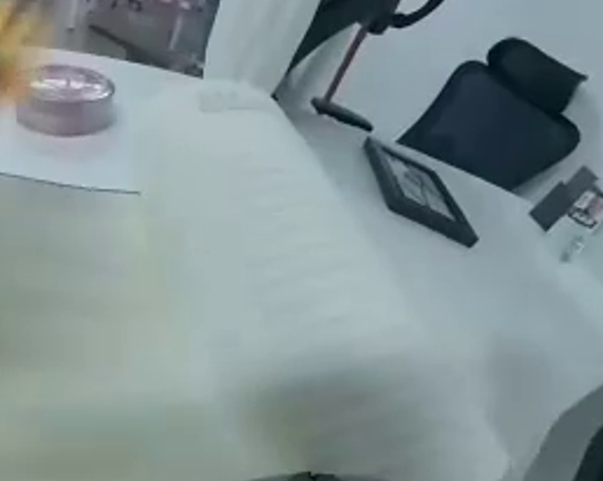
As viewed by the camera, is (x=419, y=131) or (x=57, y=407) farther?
(x=419, y=131)

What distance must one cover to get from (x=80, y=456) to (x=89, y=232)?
0.104 metres

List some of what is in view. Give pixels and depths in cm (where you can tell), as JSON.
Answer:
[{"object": "pink round tin", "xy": [64, 99], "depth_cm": 19.0}, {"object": "pages", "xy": [178, 304]}]

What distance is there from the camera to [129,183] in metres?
0.195

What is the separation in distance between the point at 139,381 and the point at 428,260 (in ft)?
0.778

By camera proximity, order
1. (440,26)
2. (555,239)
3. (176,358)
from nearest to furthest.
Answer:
(176,358) < (555,239) < (440,26)

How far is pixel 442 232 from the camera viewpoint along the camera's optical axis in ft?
1.105

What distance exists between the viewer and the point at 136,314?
135mm

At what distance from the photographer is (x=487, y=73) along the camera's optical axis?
1.079 meters

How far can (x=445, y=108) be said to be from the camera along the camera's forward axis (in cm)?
116.9

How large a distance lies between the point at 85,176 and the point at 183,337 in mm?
116

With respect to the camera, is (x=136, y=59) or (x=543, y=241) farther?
(x=136, y=59)

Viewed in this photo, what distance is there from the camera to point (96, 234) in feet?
0.516

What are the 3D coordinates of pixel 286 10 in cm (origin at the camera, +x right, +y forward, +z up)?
(-1.2, 24.5, 17.1)

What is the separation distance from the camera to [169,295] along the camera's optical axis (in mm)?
149

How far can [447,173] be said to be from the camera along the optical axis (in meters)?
0.557

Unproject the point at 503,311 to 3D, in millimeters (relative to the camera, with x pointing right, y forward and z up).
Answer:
(177, 277, -59)

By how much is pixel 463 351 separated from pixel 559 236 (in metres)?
0.472
